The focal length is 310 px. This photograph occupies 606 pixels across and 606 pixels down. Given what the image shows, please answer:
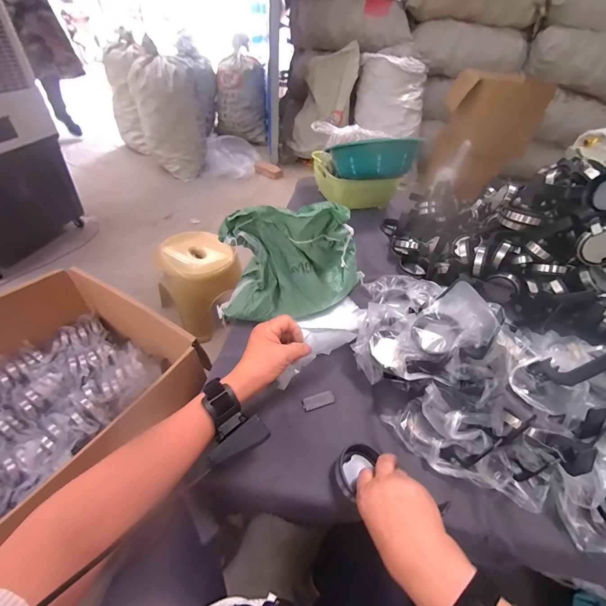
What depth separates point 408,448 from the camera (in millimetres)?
430

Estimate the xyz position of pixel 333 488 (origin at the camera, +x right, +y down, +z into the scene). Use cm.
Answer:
(3.9, 23.9, 39.7)

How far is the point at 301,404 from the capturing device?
1.548 feet

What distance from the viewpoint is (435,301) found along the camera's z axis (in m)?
0.51

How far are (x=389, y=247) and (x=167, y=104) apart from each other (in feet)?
5.66

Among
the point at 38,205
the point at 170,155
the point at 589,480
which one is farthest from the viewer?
the point at 170,155

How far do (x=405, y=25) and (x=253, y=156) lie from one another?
4.260 feet

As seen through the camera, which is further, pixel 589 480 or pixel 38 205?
pixel 38 205

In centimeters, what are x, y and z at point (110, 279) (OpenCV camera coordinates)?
(-90.1, -11.1, 144.6)

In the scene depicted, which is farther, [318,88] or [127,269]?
[318,88]

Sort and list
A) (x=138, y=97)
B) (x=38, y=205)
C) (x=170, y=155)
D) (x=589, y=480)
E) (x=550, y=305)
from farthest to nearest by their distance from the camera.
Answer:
1. (x=170, y=155)
2. (x=138, y=97)
3. (x=38, y=205)
4. (x=550, y=305)
5. (x=589, y=480)

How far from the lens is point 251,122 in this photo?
2.50 metres

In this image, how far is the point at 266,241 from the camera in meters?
0.56

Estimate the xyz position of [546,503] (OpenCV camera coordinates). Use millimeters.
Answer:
(308, 254, 392)

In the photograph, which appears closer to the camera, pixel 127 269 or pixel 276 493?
pixel 276 493

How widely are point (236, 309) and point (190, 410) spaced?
0.25 meters

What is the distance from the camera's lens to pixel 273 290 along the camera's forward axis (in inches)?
21.96

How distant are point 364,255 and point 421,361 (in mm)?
369

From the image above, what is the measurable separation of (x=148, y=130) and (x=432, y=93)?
1.99m

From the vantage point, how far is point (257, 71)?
2322 millimetres

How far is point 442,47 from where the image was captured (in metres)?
2.02

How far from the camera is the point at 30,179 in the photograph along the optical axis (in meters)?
1.25

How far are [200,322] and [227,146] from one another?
1834 millimetres
